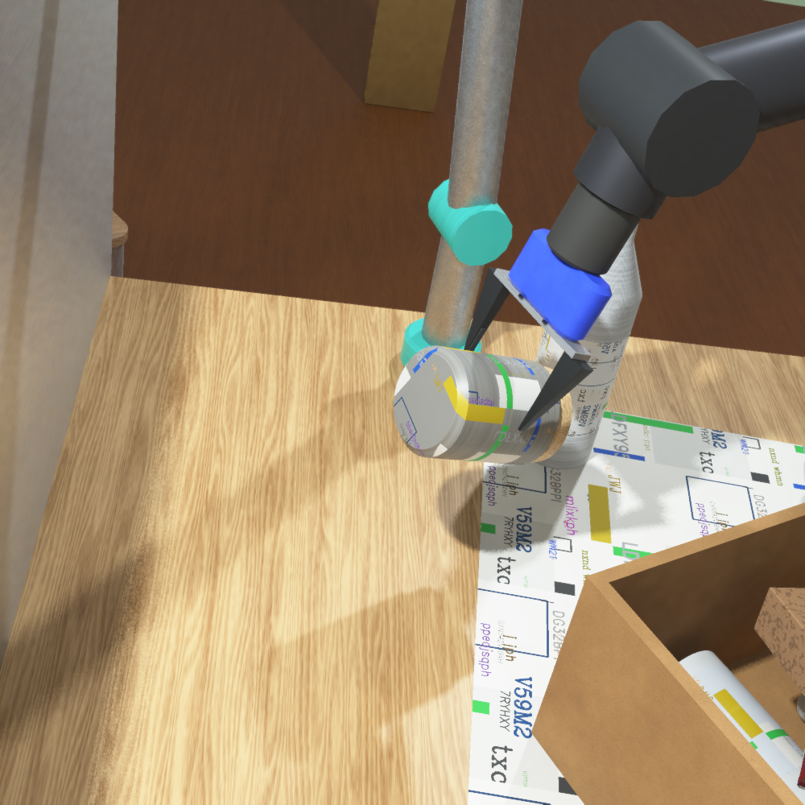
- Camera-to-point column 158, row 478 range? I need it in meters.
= 1.114
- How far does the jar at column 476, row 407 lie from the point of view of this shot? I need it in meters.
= 0.937
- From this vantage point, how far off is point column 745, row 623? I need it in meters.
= 1.012
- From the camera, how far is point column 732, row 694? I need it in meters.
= 0.931
